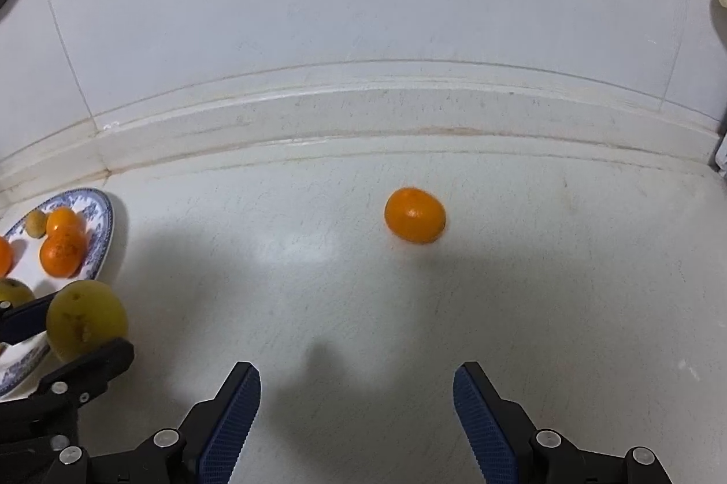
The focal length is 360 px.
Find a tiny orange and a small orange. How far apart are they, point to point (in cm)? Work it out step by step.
Tiny orange: pixel (63, 250), depth ≈ 18.7 cm
Small orange: pixel (414, 213), depth ≈ 18.9 cm
Offset in the image plane ≈ 23.5 cm
Depth offset = 18.9 - 18.7 = 0.2 cm
Total distance = √(offset in the image plane² + depth offset²) = √(23.5² + 0.2²) = 23.5 cm
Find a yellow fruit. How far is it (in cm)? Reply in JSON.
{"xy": [86, 315], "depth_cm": 12.5}
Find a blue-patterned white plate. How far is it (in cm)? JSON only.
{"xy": [99, 224], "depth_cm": 22.4}
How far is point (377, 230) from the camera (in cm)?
21.5
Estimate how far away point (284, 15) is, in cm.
21.1
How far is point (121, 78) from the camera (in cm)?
23.0
